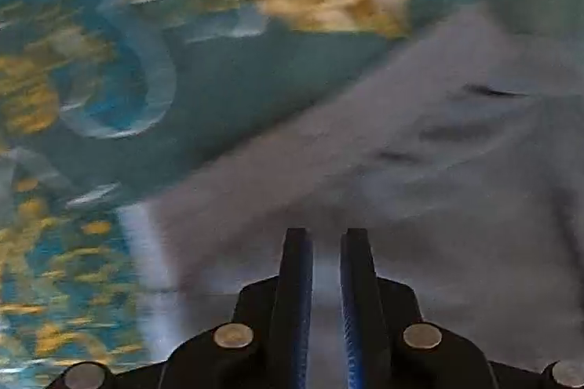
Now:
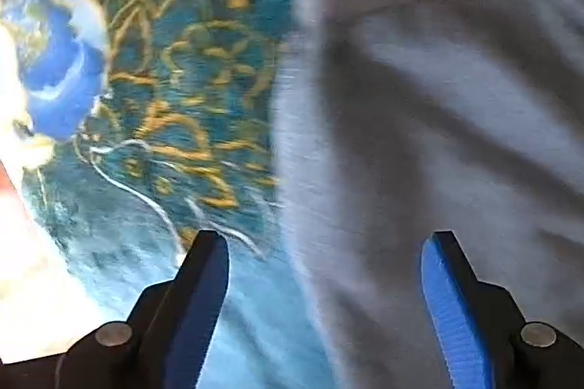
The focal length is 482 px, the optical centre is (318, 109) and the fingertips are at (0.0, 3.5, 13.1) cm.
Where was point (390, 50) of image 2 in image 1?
[229, 283]
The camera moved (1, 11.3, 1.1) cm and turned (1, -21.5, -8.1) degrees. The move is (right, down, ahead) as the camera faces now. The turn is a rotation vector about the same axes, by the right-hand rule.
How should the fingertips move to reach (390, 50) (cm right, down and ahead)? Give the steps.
Match in image 1: (229, 283)
Lens distortion: small
Corrected for the turn = (229, 283) rotated by (-1, 21.5, 8.1) degrees = (387, 290)
Shift in y = 290 - 50 = 240 px
Pixels from centre = 290 - 109 = 181 px
Depth = (focal length * move down - pixels from centre * move ahead) / shift = (482 * 11.3 - 181 * 1.1) / 240 = (5446.6 - 199.1) / 240 = 5247.5 / 240 = 21.9 cm
Right of the camera = (x - centre x) * depth / focal length = (390 - 318) * 21.9 / 482 = 3.3 cm
Down from the camera = (y - centre y) * depth / focal length = (50 - 109) * 21.9 / 482 = -2.7 cm
Offset = (right, down, depth) - fingertips = (3.3, -2.7, 21.9) - (0.0, 3.5, 13.1) = (3.3, -6.2, 8.8) cm
If I closed now, would that point be between the fingertips? no
